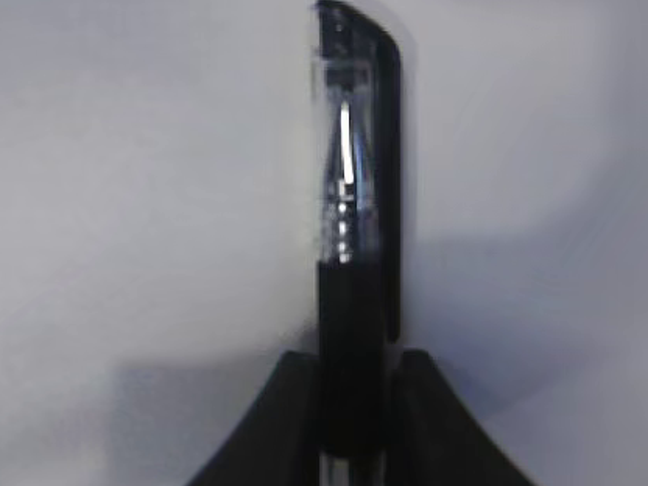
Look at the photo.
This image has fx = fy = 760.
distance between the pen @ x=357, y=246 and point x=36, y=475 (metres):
0.06
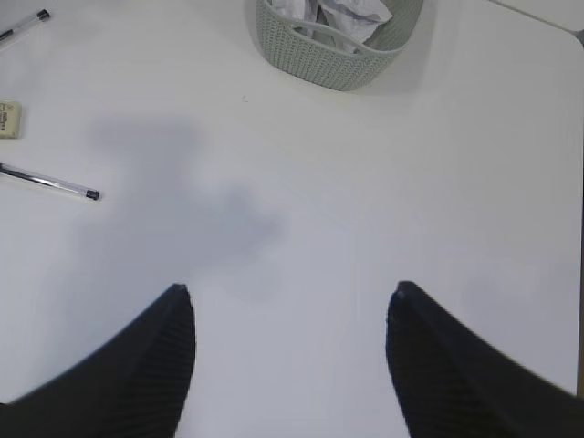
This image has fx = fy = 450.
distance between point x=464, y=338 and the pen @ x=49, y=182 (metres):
0.39
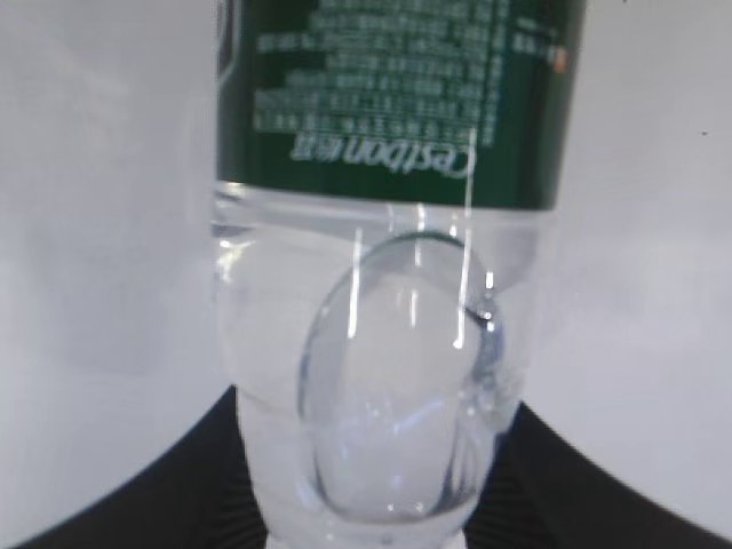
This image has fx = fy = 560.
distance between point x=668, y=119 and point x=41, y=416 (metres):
0.21
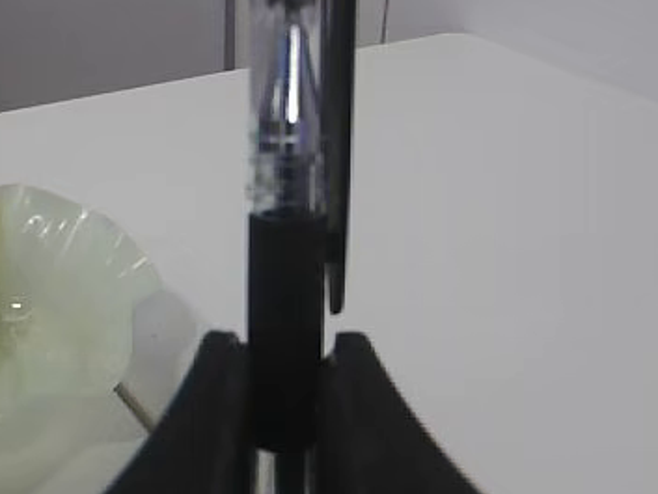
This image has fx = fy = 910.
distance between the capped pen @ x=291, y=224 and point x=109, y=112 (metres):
0.69
